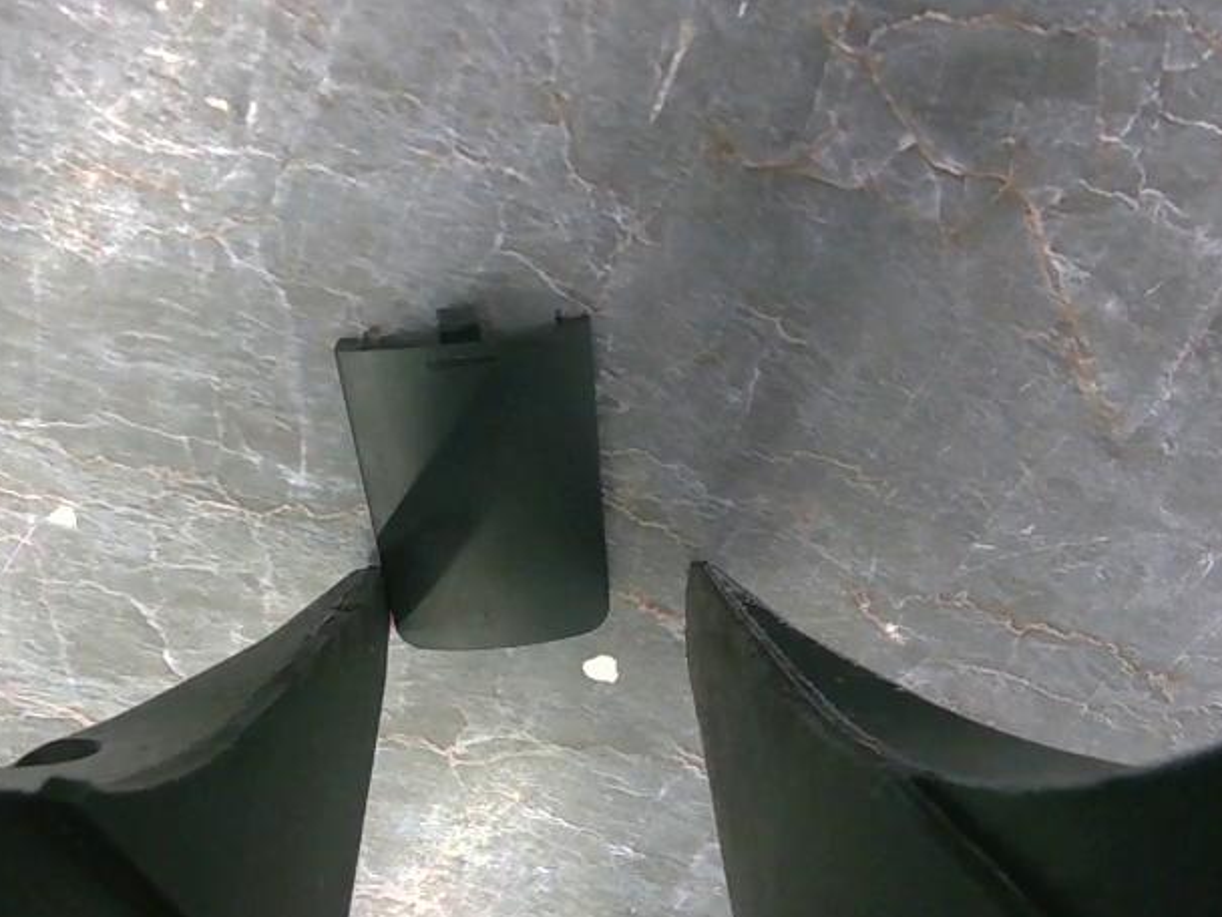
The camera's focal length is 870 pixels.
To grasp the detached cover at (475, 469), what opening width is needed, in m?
~0.039 m

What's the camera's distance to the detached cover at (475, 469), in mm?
~138 mm

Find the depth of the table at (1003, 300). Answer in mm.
~133 mm

